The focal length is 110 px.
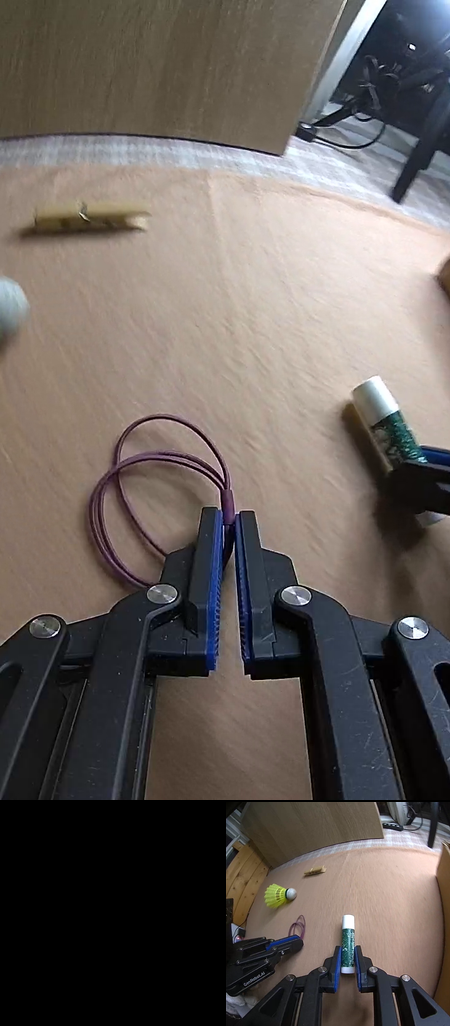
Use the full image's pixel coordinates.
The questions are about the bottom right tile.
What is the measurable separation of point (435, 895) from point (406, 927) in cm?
6.8

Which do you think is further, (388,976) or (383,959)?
(383,959)

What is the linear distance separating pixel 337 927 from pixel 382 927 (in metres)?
0.062

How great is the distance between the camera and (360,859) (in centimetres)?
18.7

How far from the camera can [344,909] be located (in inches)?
6.21

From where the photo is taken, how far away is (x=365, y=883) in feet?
0.520

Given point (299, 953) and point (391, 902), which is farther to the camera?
point (299, 953)

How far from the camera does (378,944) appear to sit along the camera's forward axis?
4.57 inches

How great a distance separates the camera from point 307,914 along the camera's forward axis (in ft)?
0.627

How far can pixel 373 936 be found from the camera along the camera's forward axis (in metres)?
0.123

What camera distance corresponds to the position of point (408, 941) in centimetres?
10.0

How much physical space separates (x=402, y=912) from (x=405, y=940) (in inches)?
1.44

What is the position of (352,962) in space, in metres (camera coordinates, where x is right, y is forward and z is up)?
(0.015, 0.106, -0.052)

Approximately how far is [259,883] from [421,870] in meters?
0.714

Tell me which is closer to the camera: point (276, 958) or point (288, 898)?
point (276, 958)

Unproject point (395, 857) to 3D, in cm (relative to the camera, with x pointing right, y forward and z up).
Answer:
(10.0, 15.3, 10.4)

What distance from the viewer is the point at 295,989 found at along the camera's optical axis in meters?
0.061
